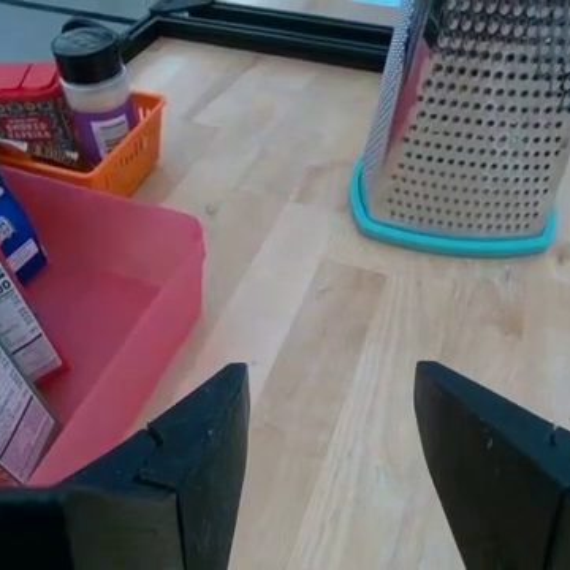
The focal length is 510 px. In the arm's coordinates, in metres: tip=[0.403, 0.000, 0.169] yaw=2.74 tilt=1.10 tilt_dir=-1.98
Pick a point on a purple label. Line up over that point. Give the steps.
Purple label: at (103, 127)
Spot straight below the gripper: below the picture
Error right in the picture ≈ -0.140 m
Error up in the picture ≈ 0.284 m
Picture right, in the arm's axes = (cos(yaw), sin(yaw)) = (cos(2.74), sin(2.74)) = (-0.920, 0.391)
Picture up, in the arm's axes = (-sin(yaw), cos(yaw)) = (-0.391, -0.920)
Move = error right × picture right + error up × picture up = -0.140 × (-0.920, 0.391) + 0.284 × (-0.391, -0.920) = (0.018, -0.316) m
Goal = tip + move = (0.403, 0.000) + (0.018, -0.316) = (0.421, -0.316) m
Distance to move = √(0.018² + (-0.316)²) = 0.317 m
Lined up already (within 0.02 m)? 0.317 ≥ 0.02, so no
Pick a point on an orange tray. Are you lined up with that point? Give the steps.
Orange tray: at (116, 176)
Spot straight below the gripper: below the picture
Error right in the picture ≈ -0.132 m
Error up in the picture ≈ 0.262 m
Picture right, in the arm's axes = (cos(yaw), sin(yaw)) = (cos(2.74), sin(2.74)) = (-0.920, 0.391)
Picture up, in the arm's axes = (-sin(yaw), cos(yaw)) = (-0.391, -0.920)
Move = error right × picture right + error up × picture up = -0.132 × (-0.920, 0.391) + 0.262 × (-0.391, -0.920) = (0.019, -0.293) m
Goal = tip + move = (0.403, 0.000) + (0.019, -0.293) = (0.422, -0.293) m
Distance to move = √(0.019² + (-0.293)²) = 0.294 m
Lined up (within 0.02 m)? 0.294 ≥ 0.02, so no
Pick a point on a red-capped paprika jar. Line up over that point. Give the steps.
Red-capped paprika jar: at (15, 92)
Spot straight below the gripper: below the picture
Error right in the picture ≈ -0.203 m
Error up in the picture ≈ 0.295 m
Picture right, in the arm's axes = (cos(yaw), sin(yaw)) = (cos(2.74), sin(2.74)) = (-0.920, 0.391)
Picture up, in the arm's axes = (-sin(yaw), cos(yaw)) = (-0.391, -0.920)
Move = error right × picture right + error up × picture up = -0.203 × (-0.920, 0.391) + 0.295 × (-0.391, -0.920) = (0.071, -0.351) m
Goal = tip + move = (0.403, 0.000) + (0.071, -0.351) = (0.474, -0.351) m
Distance to move = √(0.071² + (-0.351)²) = 0.358 m
Lined up already (within 0.02 m)? 0.358 ≥ 0.02, so no
